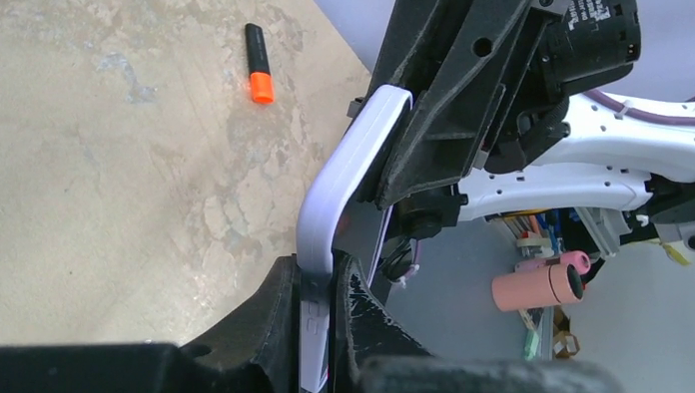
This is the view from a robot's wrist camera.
At what distance from the camera does pixel (6, 266) appear?
About 29.7 cm.
what is distance of pixel (468, 64) to the camera
About 17.2 cm.
Could you tell me how far apart pixel (445, 339) and pixel (6, 266) really are?
About 53.3 cm.
Give the depth of pixel (21, 245) relative to the camera.
About 30.7 cm.
Estimate depth: pixel (445, 339).
About 62.9 cm.
Check if pixel (283, 7) is closer to camera than pixel (248, 168).
Nope.
Depth to pixel (502, 8), please.
About 17.5 cm.
So how far is pixel (502, 8) from pixel (283, 7)?
About 49.0 cm.
